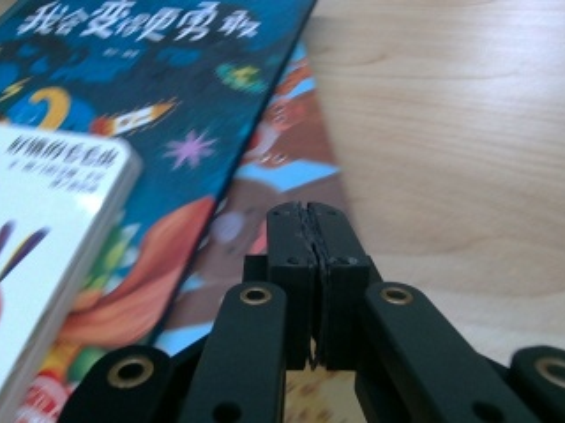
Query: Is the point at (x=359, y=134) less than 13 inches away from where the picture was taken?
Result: yes
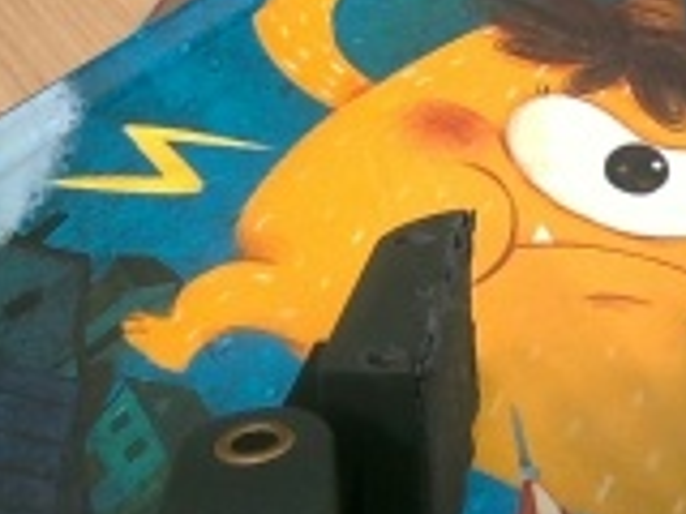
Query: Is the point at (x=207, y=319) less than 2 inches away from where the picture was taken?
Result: no
